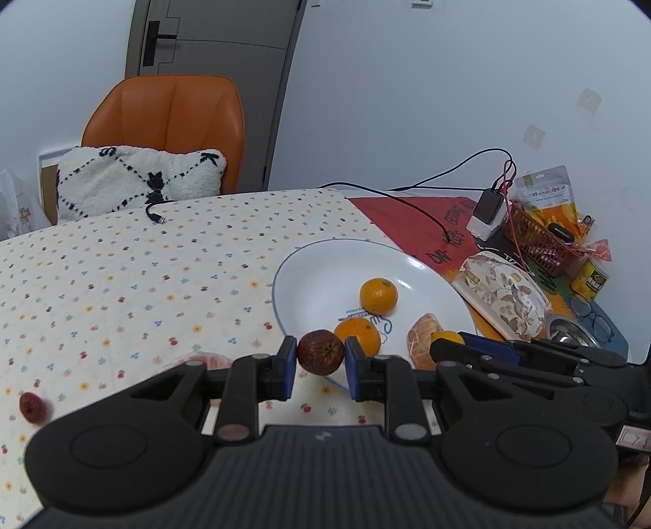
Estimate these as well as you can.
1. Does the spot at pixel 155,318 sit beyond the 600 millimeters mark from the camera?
Nope.
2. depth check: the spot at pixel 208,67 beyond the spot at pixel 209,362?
Yep.
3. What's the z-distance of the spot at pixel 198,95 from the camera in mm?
673 millimeters.
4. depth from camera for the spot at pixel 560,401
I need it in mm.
100 millimeters.
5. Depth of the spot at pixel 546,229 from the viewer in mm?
515 millimeters.
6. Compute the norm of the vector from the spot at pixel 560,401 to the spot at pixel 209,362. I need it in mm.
227 millimeters.
